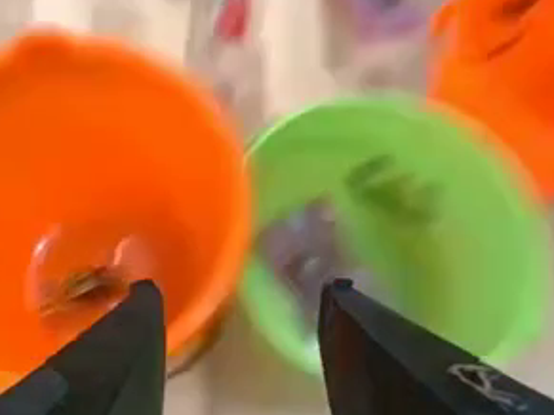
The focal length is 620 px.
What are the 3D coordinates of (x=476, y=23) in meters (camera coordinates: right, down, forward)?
(0.129, -0.121, 0.427)

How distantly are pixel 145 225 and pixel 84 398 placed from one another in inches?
12.63

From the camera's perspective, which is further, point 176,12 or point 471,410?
point 176,12

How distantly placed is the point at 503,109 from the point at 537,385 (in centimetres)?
17.5

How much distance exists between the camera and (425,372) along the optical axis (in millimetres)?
75

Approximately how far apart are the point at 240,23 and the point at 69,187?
195 mm

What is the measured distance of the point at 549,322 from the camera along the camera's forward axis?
1.361 ft

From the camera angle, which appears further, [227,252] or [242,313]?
[242,313]

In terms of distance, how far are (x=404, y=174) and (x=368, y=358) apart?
292 millimetres

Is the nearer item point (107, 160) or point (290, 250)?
point (107, 160)

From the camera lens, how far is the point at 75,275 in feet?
1.21

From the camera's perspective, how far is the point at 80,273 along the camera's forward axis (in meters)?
0.37

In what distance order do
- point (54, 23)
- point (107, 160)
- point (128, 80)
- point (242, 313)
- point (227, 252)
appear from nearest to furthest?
1. point (227, 252)
2. point (128, 80)
3. point (107, 160)
4. point (242, 313)
5. point (54, 23)

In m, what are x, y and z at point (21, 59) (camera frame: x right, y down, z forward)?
(-0.123, -0.071, 0.282)

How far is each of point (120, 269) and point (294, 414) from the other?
0.443 feet

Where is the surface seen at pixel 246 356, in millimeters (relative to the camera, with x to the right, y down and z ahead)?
(-20, 91, 376)

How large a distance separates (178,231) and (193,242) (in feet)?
0.08

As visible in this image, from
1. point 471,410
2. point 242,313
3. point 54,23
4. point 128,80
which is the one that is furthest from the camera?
point 54,23

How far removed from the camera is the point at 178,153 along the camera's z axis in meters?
0.32

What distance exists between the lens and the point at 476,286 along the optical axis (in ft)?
1.12

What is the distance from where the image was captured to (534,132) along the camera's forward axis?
0.33 m

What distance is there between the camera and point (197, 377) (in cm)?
36.6

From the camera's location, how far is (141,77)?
294 millimetres
